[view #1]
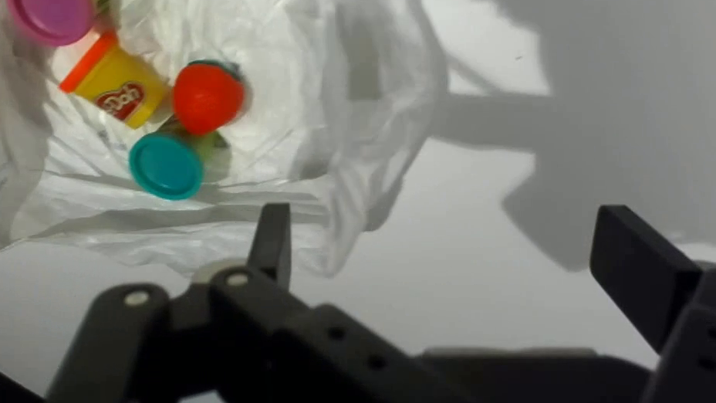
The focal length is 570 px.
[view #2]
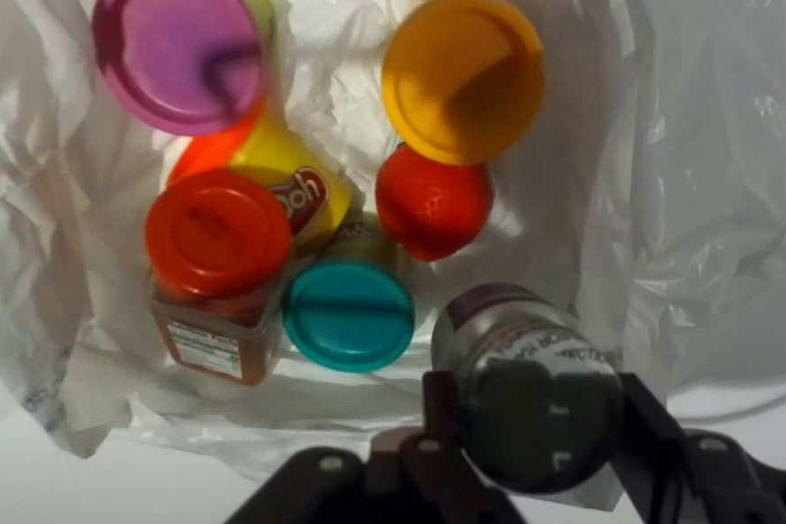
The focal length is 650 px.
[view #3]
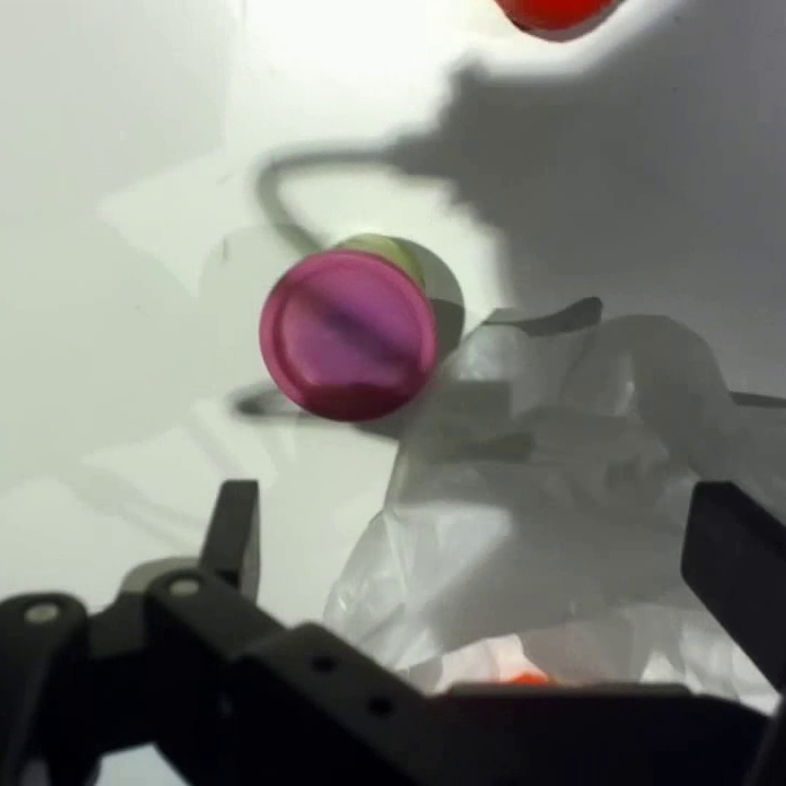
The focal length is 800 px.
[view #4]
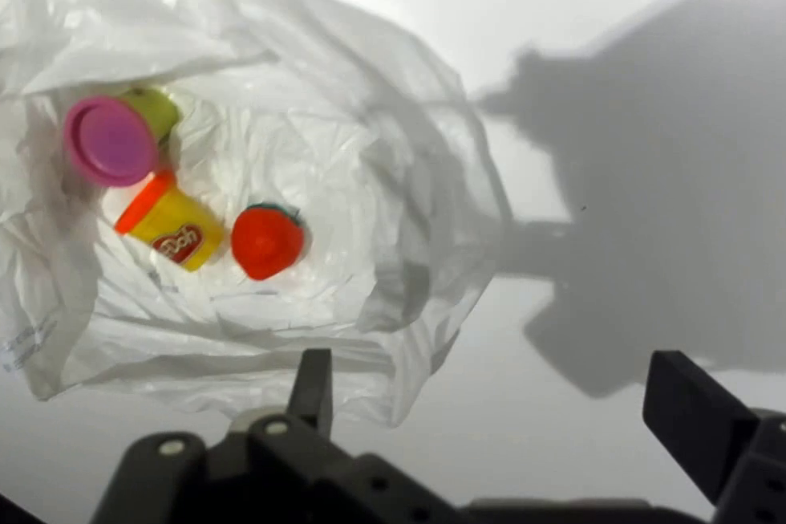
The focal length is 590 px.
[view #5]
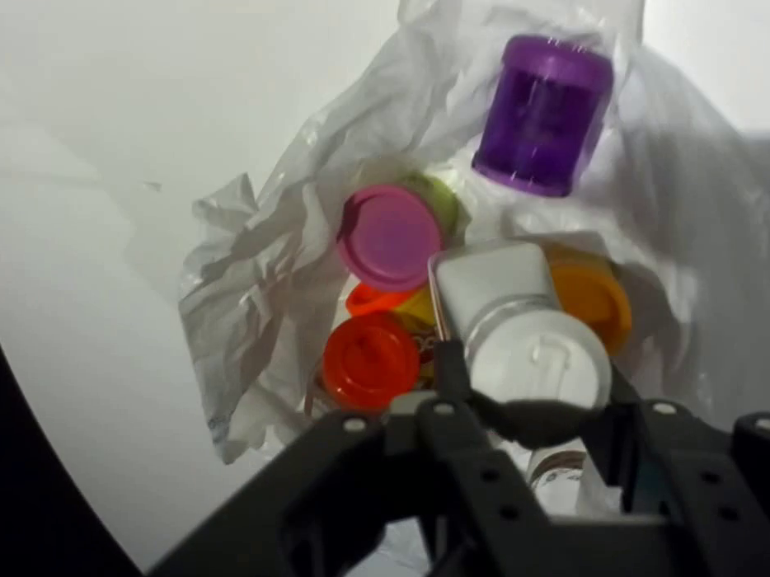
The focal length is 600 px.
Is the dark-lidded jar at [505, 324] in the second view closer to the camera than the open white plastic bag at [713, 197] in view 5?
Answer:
Yep.
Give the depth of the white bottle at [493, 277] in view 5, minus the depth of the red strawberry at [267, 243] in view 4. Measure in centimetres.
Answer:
-19.6 cm.
